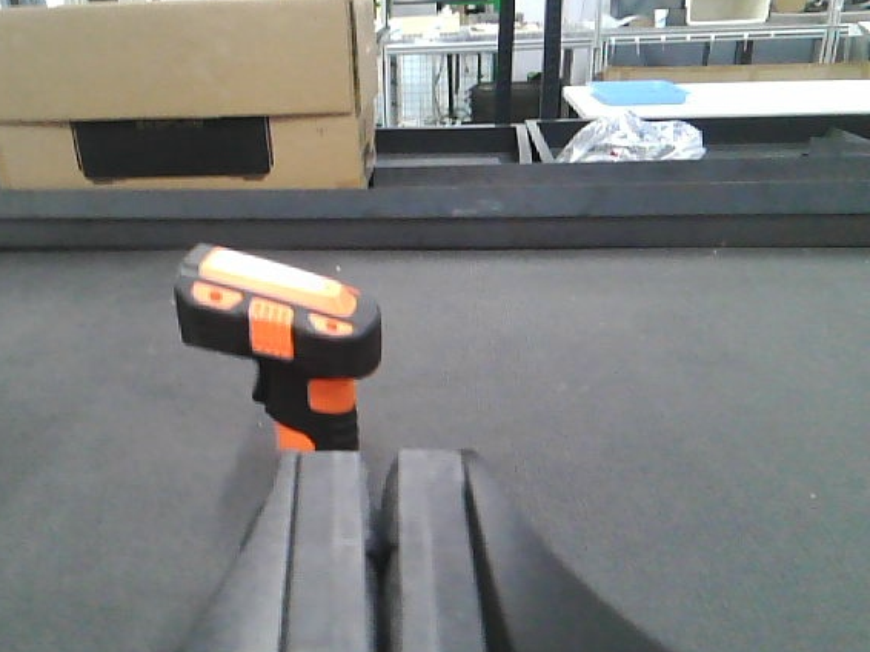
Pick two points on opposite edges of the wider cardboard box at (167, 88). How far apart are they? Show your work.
True size ≈ 21.9 cm
Endpoints: (164, 2), (172, 186)
Size in the image = √((172 - 164)² + (186 - 2)²) = 184 px
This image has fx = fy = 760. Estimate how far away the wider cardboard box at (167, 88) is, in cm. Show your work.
Depth = focal length × true size / size in the image = 760 × 21.9 / 184 = 90.5 cm
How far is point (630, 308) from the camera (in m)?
0.762
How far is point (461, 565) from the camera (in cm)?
9.0
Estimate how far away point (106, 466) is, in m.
0.541
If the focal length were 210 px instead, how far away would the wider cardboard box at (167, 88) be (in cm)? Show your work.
Depth = focal length × true size / size in the image = 210 × 21.9 / 184 = 25.0 cm
